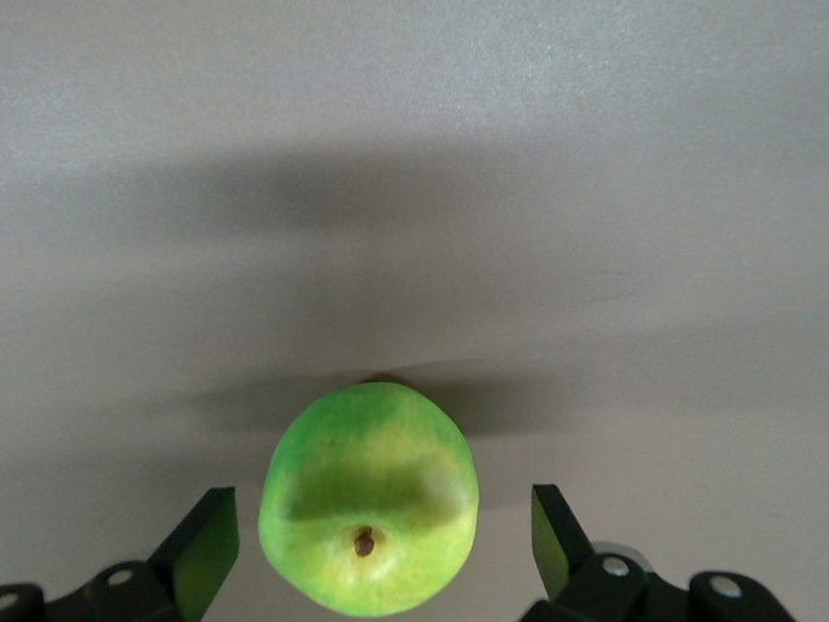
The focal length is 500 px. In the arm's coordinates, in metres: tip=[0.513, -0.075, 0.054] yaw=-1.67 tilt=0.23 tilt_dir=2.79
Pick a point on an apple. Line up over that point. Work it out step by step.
Apple: pixel (369, 508)
Spot straight below the gripper: (384, 495)
Gap right in the image ≈ -0.005 m
Gap up in the image ≈ -0.004 m
Image right, in the arm's axes = (cos(yaw), sin(yaw)) = (cos(-1.67), sin(-1.67)) = (-0.099, -0.995)
Image up, in the arm's axes = (-sin(yaw), cos(yaw)) = (0.995, -0.099)
Move = gap right × image right + gap up × image up = -0.005 × (-0.099, -0.995) + (-0.004) × (0.995, -0.099) = (-0.003, 0.005) m
Goal = tip + move = (0.513, -0.075) + (-0.003, 0.005) = (0.510, -0.070) m
Length of the move = √((-0.003)² + 0.005²) = 0.006 m
Lined up already (within 0.02 m)? 0.006 < 0.02, so yes
